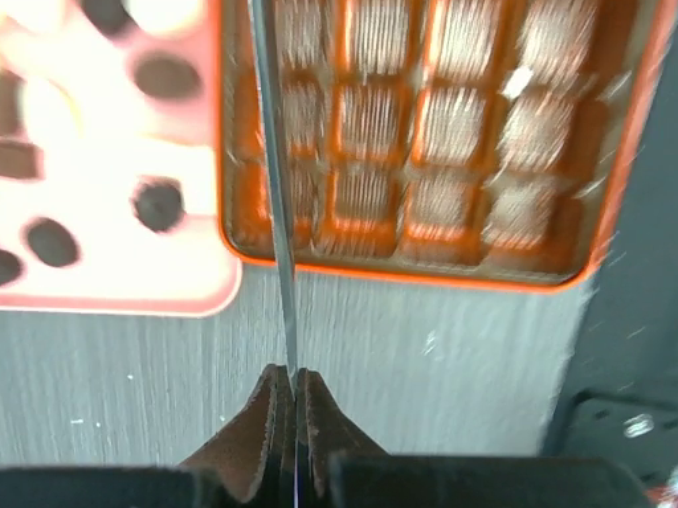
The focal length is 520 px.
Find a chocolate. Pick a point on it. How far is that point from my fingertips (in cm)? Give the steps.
Where the fingertips would meet: at (292, 374), depth ~ 14.9 cm
Chocolate: at (52, 241), depth ~ 33.3 cm
Forward = object depth - fingertip depth = 33.3 - 14.9 = 18.4 cm
Right of the fingertips ~ -15.9 cm
Down from the fingertips ~ -6.3 cm
Straight-line distance = sqrt(forward**2 + right**2 + down**2) = sqrt(18.4**2 + (-15.9)**2 + (-6.3)**2) = 25.1 cm
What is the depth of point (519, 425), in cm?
34.0
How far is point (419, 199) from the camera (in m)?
0.287
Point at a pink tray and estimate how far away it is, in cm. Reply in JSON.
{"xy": [131, 269], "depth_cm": 33.8}
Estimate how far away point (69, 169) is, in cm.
32.0
